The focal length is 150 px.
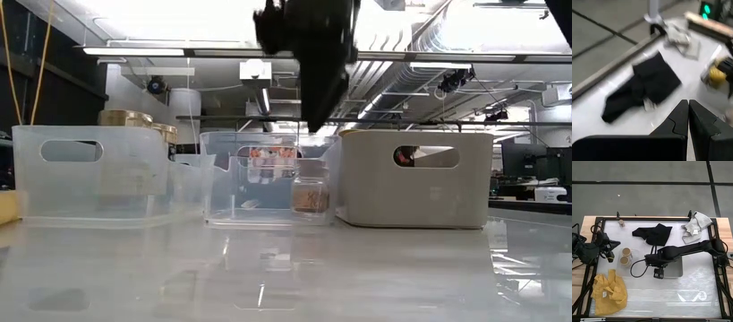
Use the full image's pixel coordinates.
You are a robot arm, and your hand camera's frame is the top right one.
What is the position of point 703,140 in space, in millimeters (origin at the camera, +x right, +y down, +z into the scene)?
(24, 29, 65)

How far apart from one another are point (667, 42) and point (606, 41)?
1794 millimetres

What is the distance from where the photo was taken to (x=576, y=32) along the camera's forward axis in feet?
7.852

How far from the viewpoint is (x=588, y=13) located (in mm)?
2821

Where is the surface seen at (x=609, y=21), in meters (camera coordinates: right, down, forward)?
(-0.726, -1.011, 2.637)

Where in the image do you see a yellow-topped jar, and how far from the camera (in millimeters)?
[716,76], 391 millimeters

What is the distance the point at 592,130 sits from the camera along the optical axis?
427 mm

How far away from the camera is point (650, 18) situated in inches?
107.82

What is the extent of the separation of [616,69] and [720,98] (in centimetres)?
38.6

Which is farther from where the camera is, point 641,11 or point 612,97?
point 641,11

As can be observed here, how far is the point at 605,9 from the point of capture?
2.926 m

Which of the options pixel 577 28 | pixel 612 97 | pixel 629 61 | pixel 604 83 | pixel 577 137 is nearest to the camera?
pixel 577 137

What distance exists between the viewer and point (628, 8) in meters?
2.999

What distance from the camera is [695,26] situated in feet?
2.566

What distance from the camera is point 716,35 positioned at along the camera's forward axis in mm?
723

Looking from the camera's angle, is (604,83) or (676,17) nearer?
(604,83)

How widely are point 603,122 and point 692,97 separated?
286mm

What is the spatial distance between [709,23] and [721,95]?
1.885 feet
